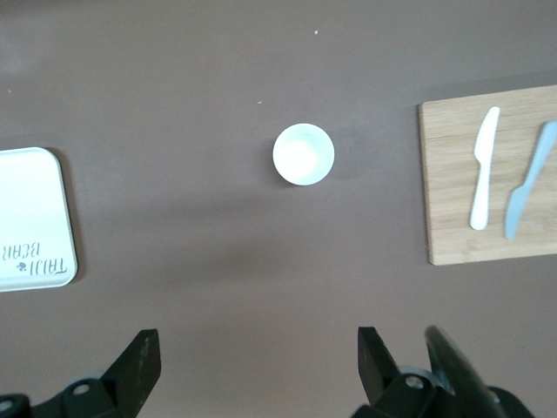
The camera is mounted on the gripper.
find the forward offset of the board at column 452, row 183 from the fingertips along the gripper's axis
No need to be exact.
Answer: 33 centimeters in the pointing direction.
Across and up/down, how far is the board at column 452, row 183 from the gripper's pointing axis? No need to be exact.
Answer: Go 26 centimeters to the right and 6 centimeters up.
